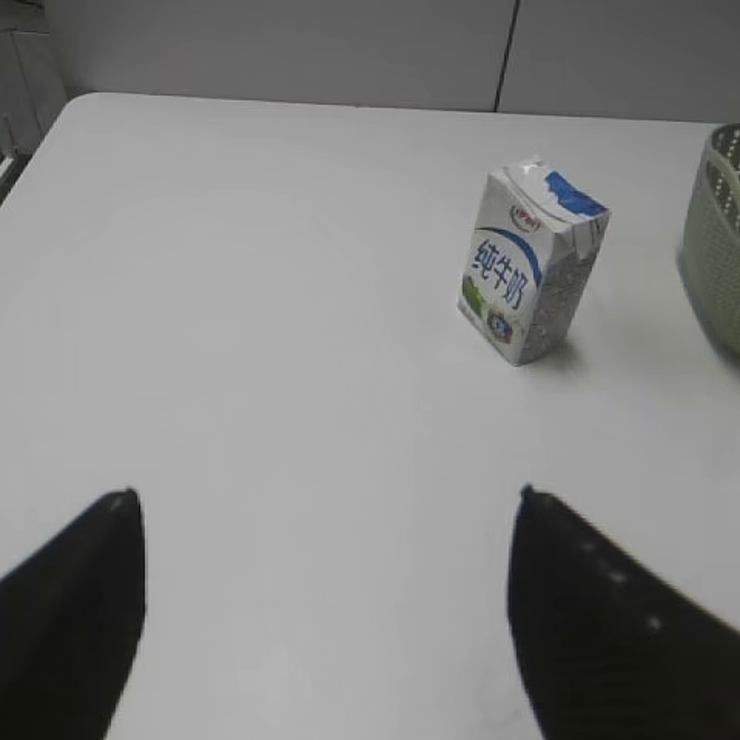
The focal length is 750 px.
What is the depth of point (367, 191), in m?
0.621
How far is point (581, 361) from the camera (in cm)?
48.4
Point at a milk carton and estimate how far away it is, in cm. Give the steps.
Position in the image: (540, 227)
Edges: (498, 350), (556, 173)
Apparent span = √((556 - 498)² + (350 - 173)²) = 186 px
Real span ≈ 11.4 cm
Depth = focal length × real span / apparent span = 750 × 11.4 / 186 = 46.0 cm
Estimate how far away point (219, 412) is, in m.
0.450
